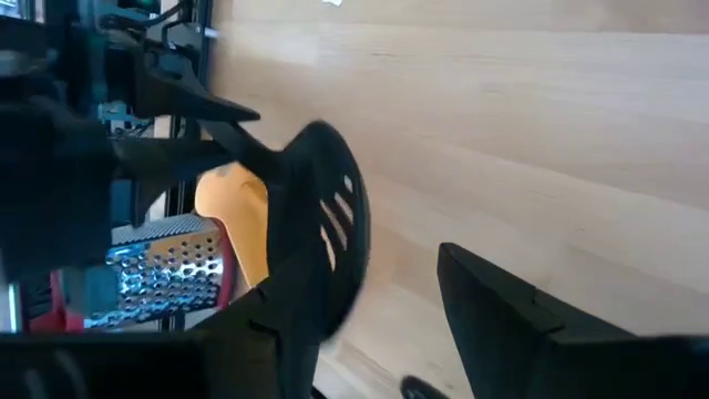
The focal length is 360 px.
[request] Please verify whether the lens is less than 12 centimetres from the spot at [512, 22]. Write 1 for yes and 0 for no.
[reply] 0
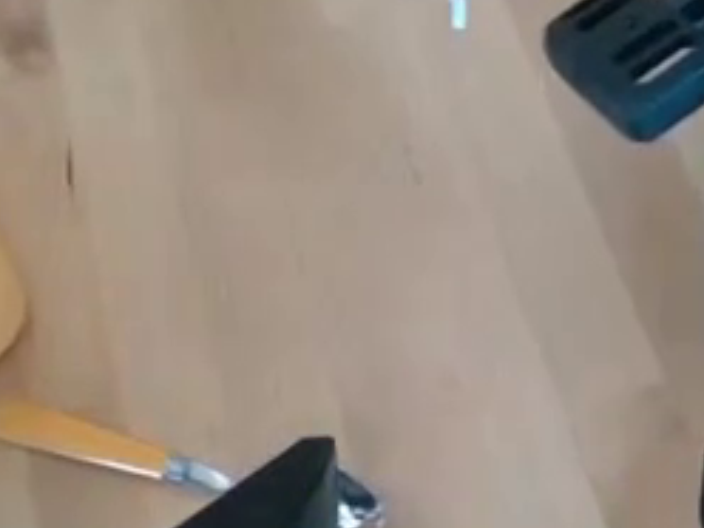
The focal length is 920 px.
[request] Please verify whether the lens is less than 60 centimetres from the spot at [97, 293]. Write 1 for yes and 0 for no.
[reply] 1
